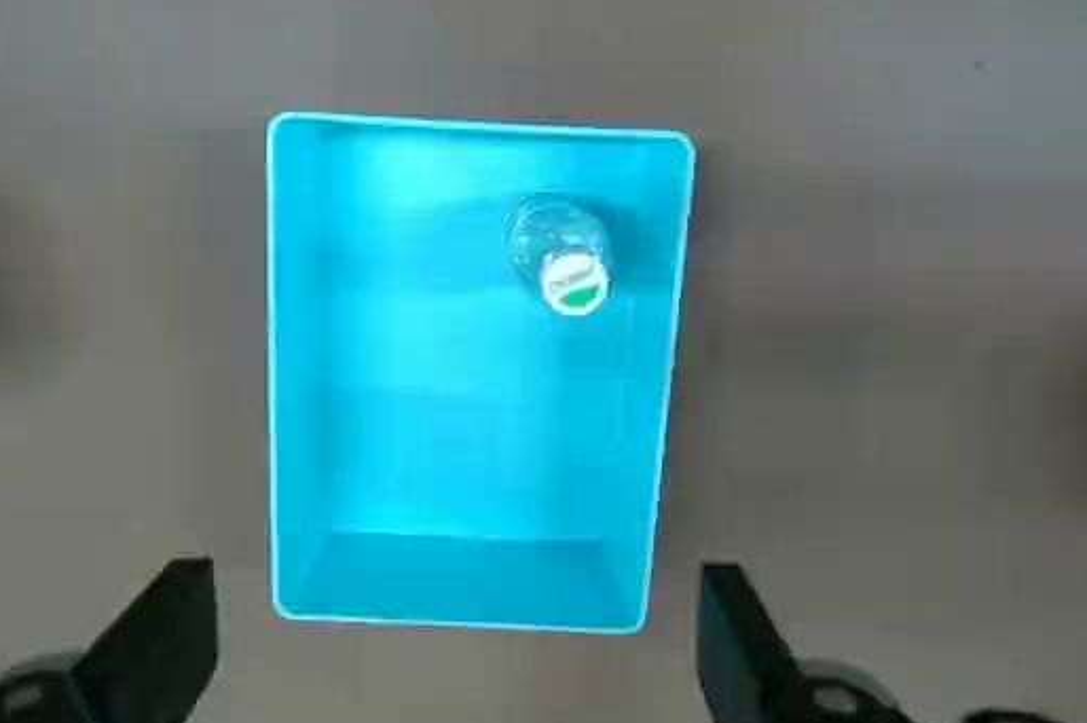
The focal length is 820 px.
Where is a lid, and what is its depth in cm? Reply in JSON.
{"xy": [574, 277], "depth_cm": 40.3}
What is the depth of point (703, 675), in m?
0.134
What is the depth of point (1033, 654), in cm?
65.0
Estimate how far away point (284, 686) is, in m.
0.648
